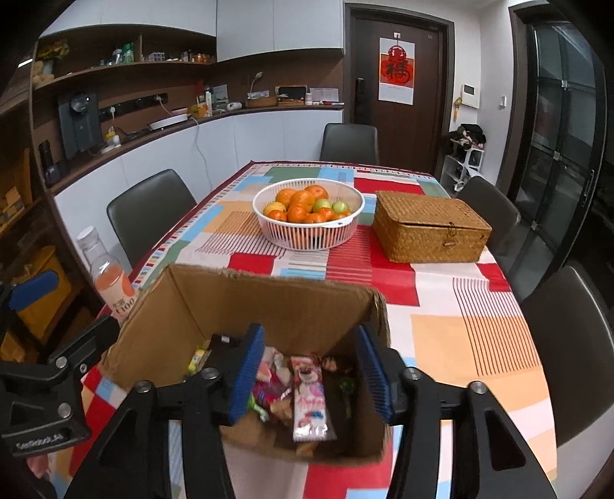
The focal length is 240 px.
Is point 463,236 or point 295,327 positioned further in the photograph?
point 463,236

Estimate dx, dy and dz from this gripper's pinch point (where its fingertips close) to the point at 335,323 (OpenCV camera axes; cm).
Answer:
(2.4, 2.4, 10.9)

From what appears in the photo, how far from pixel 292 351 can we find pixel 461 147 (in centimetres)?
208.5

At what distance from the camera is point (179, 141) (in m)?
1.093

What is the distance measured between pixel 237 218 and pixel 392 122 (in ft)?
6.542

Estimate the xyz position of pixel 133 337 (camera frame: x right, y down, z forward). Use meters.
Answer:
(-0.174, 0.072, 0.177)

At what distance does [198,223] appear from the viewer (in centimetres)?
59.2

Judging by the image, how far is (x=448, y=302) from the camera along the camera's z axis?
1.236 ft

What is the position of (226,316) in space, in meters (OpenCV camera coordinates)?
(-0.100, 0.062, 0.266)

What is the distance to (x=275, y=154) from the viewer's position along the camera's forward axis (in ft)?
5.905

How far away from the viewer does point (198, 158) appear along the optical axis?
130.6 centimetres

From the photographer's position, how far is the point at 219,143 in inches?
59.51

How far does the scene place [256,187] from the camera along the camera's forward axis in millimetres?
794

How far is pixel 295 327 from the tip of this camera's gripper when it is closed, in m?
0.130

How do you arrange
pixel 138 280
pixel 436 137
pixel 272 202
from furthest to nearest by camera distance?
pixel 436 137
pixel 272 202
pixel 138 280

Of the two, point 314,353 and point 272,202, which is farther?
point 272,202

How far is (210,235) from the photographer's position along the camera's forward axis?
54.9 centimetres

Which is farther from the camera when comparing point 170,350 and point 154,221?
point 154,221

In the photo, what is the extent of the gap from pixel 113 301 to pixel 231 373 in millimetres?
357

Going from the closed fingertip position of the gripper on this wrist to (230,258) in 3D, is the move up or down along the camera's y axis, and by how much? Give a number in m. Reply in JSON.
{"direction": "up", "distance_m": 0.049}

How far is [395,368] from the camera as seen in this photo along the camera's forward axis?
81 millimetres

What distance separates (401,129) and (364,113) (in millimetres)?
388

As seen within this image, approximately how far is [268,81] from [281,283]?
2.159 metres

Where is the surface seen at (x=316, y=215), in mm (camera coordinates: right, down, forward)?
(12, -96, 461)

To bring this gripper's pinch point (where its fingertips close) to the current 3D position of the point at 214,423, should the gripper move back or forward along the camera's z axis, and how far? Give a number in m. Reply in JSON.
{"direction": "back", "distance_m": 0.074}

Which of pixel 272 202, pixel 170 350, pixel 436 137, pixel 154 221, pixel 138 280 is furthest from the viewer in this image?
pixel 436 137

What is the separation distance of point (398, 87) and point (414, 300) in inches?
85.67
